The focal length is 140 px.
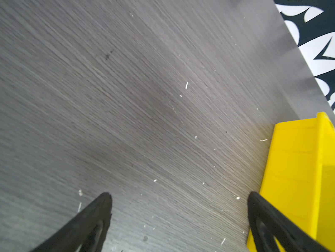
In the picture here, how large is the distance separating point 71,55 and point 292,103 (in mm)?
443

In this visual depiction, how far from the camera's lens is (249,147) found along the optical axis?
0.232 metres

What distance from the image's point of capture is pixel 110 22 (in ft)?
0.493

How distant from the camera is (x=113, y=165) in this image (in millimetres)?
138

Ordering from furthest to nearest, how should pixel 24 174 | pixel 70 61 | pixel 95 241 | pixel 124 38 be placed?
pixel 124 38
pixel 70 61
pixel 24 174
pixel 95 241

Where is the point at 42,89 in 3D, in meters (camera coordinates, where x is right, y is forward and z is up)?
(-0.102, 0.120, 0.028)

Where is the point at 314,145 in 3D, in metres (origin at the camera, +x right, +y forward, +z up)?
(0.216, 0.195, -0.027)

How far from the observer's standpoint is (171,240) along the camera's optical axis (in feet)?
0.513

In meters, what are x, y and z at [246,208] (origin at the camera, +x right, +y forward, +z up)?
(0.123, 0.215, -0.119)

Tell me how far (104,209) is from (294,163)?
0.260m

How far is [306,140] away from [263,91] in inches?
4.29

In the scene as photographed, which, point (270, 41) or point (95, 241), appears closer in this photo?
point (95, 241)

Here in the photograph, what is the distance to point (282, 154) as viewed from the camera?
9.04 inches

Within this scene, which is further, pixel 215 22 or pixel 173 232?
pixel 215 22

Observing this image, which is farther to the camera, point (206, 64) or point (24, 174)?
point (206, 64)

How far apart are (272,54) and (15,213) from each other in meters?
0.456

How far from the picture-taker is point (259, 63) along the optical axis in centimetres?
27.8

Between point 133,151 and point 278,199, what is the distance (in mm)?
217

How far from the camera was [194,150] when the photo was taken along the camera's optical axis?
0.182 meters

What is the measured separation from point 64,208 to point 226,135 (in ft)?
0.664

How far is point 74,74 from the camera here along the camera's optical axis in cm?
13.1

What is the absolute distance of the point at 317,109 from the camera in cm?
41.3

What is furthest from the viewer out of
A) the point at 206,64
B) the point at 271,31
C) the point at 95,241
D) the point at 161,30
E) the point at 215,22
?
the point at 271,31
